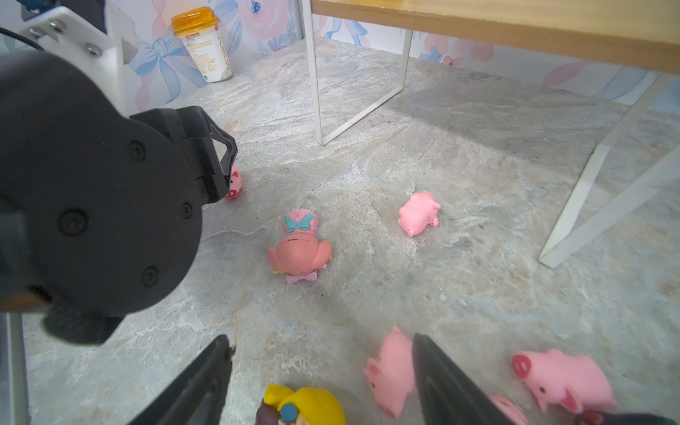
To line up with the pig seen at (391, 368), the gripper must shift right.
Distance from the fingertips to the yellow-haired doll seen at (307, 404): 0.08 m.
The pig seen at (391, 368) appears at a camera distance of 0.16 m.
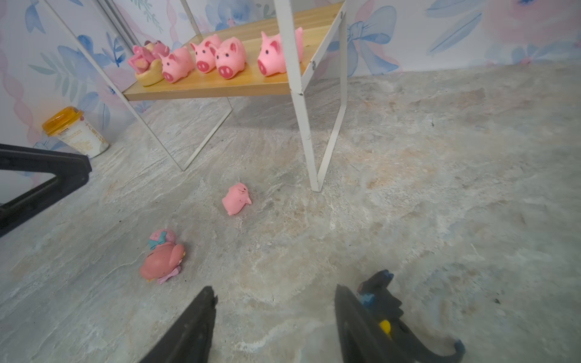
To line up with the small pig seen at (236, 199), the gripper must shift left.
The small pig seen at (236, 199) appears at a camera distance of 0.30 m.
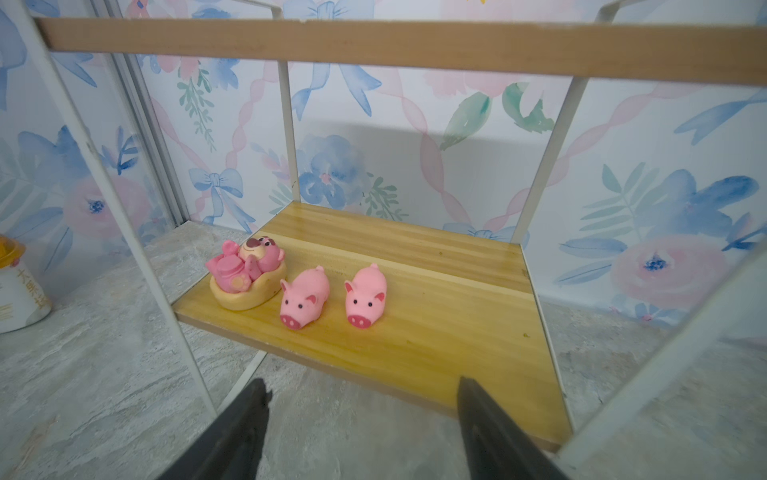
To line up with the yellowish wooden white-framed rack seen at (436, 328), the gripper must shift right.
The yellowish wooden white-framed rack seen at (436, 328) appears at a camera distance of 0.21 m.
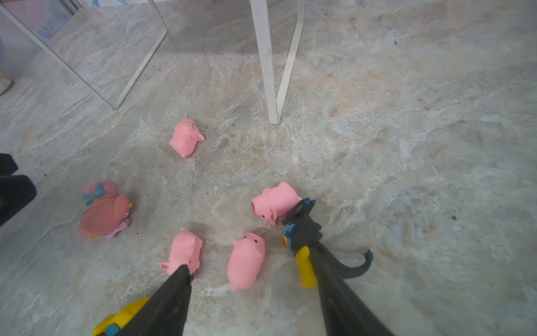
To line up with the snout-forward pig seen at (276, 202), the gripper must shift right.
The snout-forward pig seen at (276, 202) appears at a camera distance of 0.18 m.
